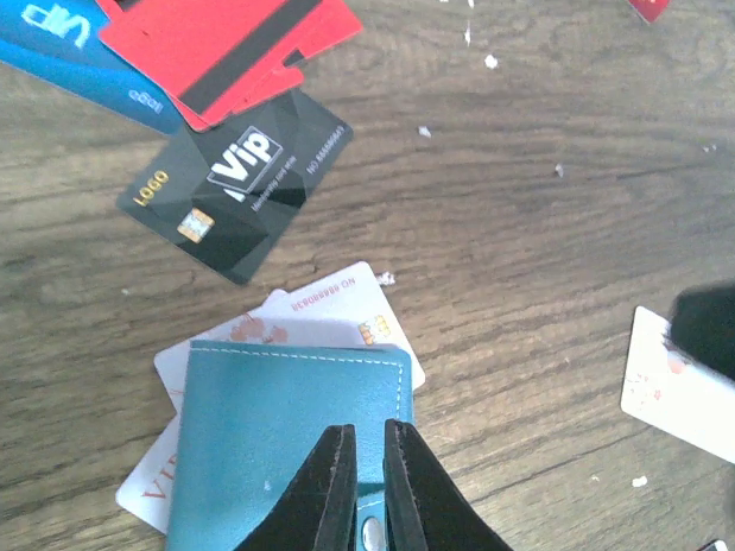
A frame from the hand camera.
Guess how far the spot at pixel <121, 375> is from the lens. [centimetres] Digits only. 15.0
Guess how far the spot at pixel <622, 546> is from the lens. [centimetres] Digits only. 19.4
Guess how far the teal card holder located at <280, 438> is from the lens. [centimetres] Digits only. 14.1
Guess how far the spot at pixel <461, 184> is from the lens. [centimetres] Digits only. 21.4
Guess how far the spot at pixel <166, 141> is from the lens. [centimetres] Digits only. 17.4
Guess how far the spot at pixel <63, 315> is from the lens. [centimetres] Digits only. 14.9
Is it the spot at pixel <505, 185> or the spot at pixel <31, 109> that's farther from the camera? spot at pixel <505, 185>
